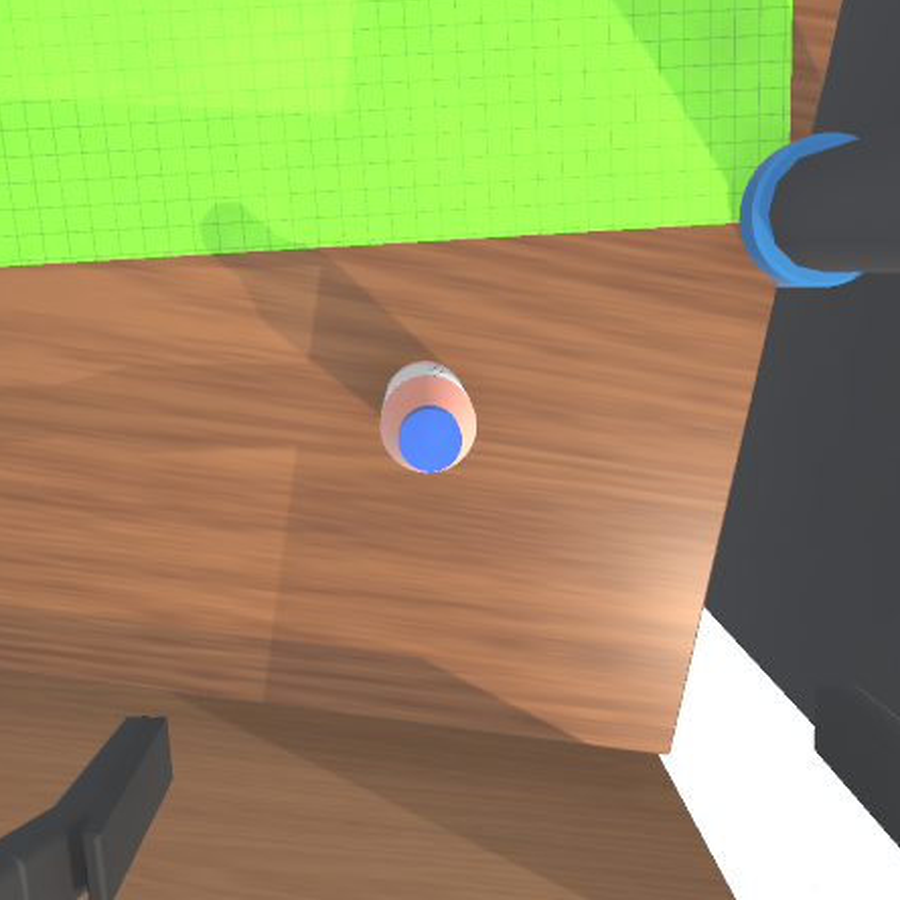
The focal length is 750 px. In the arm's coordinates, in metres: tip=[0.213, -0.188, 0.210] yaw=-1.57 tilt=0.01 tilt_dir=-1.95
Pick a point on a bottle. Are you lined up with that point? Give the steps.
Bottle: pixel (426, 418)
Spot straight below the gripper: (437, 436)
Gap right in the image: about -0.005 m
Gap up in the image: about 0.008 m
Image right, in the arm's axes = (cos(yaw), sin(yaw)) = (cos(-1.57), sin(-1.57)) = (0.001, -1.000)
Image up, in the arm's axes = (-sin(yaw), cos(yaw)) = (1.000, 0.001)
Move = gap right * image right + gap up * image up = -0.005 * (0.001, -1.000) + 0.008 * (1.000, 0.001) = (0.008, 0.005) m
Goal = tip + move = (0.213, -0.188) + (0.008, 0.005) = (0.221, -0.183) m
Length of the move = sqrt(0.008^2 + 0.005^2) = 0.009 m
Lined up (within 0.02 m)? 0.009 < 0.02, so yes
